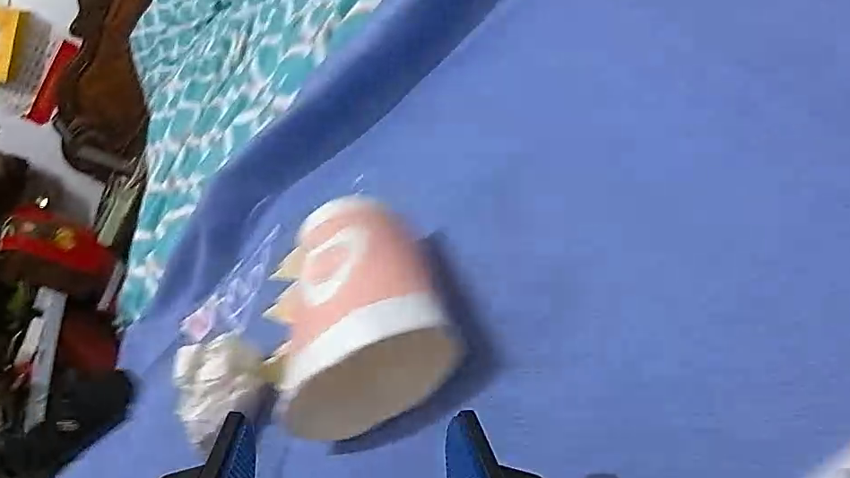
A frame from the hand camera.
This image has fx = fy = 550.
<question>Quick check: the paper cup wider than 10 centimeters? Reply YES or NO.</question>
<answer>NO</answer>
